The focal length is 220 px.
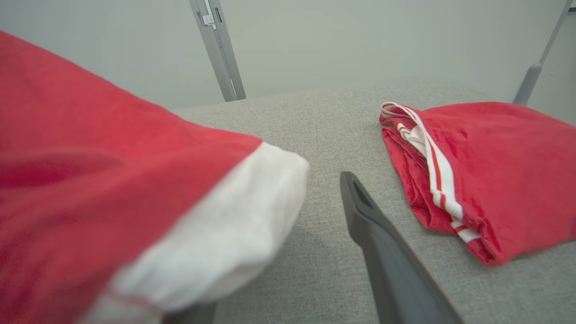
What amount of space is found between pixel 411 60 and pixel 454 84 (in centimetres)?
36.9

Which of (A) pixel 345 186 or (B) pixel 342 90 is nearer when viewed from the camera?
(A) pixel 345 186

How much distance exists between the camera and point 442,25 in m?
0.611

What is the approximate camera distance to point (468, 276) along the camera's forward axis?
14.0 cm

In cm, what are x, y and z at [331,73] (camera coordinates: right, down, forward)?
(14.3, -28.0, 70.1)

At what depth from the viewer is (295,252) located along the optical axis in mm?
167

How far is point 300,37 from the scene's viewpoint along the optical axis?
25.05 inches

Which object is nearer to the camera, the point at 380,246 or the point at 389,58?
the point at 380,246

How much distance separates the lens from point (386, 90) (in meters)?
0.362

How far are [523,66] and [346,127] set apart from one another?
84.4 cm

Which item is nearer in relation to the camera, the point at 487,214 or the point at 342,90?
the point at 487,214

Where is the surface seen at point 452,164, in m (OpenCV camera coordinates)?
(0.133, 0.002, 0.176)

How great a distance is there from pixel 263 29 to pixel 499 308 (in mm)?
707

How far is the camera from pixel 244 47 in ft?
2.147

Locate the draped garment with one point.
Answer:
(90,157)

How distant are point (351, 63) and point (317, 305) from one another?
2.277 ft

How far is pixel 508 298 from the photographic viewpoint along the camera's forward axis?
0.128m

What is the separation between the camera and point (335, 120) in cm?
29.8
